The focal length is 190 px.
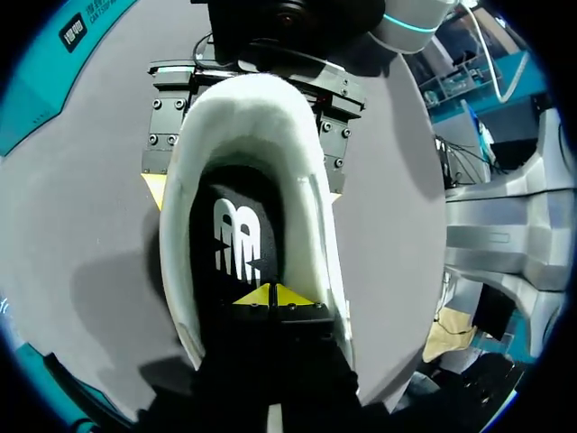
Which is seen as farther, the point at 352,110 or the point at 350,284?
the point at 350,284

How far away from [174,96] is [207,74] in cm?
2.2

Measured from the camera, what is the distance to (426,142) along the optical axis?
240 millimetres

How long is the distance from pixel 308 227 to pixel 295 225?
0.01m

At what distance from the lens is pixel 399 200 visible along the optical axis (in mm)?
209

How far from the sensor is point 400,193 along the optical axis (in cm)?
21.0

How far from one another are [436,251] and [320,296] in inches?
11.44

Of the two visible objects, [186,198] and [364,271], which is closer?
[186,198]

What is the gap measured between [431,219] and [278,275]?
0.872 feet

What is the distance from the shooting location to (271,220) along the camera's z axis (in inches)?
4.66

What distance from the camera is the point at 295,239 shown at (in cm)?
9.6

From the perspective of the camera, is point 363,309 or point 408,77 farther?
point 408,77

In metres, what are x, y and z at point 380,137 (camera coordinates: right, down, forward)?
(0.123, -0.098, 0.203)

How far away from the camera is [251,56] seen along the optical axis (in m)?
0.07

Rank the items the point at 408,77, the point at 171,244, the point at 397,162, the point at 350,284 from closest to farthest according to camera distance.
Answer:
the point at 171,244
the point at 350,284
the point at 397,162
the point at 408,77

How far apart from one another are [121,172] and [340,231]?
21.6cm

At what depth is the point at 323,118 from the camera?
10.3 cm

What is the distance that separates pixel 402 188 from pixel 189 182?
24.2 centimetres

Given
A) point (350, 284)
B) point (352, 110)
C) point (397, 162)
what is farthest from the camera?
point (397, 162)

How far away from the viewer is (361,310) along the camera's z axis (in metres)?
0.19

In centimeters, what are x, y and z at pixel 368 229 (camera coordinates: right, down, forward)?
(9.4, 1.5, 19.2)

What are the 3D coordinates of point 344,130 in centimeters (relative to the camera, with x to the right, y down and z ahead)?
(3.9, -5.3, 10.5)

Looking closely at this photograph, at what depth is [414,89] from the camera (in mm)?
246
